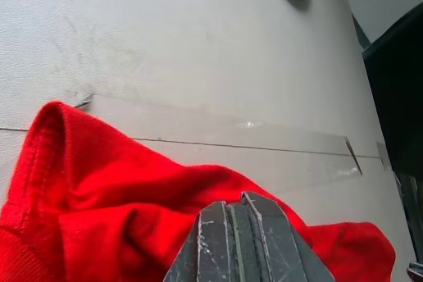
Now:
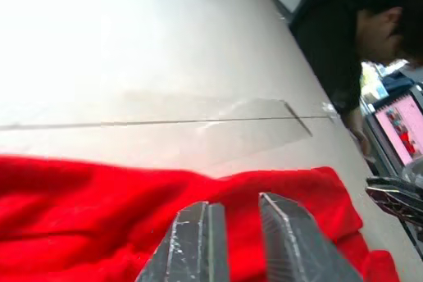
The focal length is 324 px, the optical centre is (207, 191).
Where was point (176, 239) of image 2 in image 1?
on the gripper
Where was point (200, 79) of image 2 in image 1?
[283, 115]
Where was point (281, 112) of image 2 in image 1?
[341, 152]
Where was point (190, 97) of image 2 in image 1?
[274, 132]
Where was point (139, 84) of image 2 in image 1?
[239, 117]
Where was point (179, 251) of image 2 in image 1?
on the gripper
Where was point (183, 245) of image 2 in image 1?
on the gripper
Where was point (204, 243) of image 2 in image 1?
on the gripper
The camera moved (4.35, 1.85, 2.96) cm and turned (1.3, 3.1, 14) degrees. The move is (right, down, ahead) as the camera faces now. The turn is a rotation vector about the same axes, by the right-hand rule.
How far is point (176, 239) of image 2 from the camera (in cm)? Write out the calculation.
In image 1: it moves with the camera, so can't triangulate
Depth ≈ 6.9 cm
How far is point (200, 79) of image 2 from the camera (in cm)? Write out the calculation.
In image 1: (283, 115)
Lens distortion: small
With the camera's turn undone = (283, 115) rotated by (-1.3, -3.1, -14) degrees = (245, 110)
Disparity in x = 245 - 200 = 45 px
Pixels from centre = 245 - 207 = 38 px
Depth = (focal length * move right - pixels from centre * move ahead) / disparity = (324 * 4.35 - 38 * 2.96) / 45 = (1409.4 - 112.48) / 45 = 1296.92 / 45 = 28.8 cm
